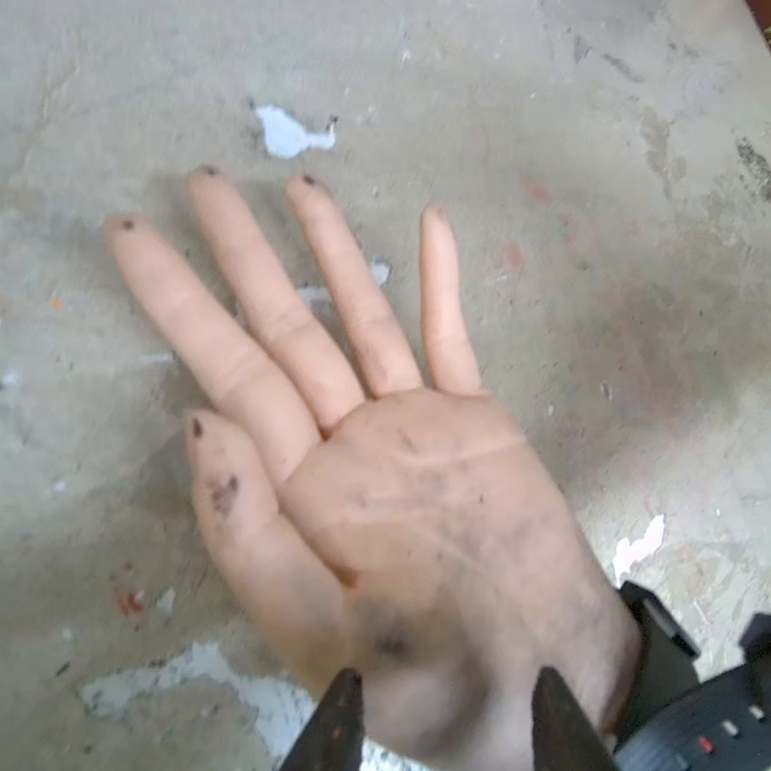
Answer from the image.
wrist-cam gripper alignment to the palm seen at (x=397, y=546) (centimetres): left: 1.4, up: 0.9
forward distance from the fingertips along the tool axis to the palm seen at (x=397, y=546) (centimetres): 3.1
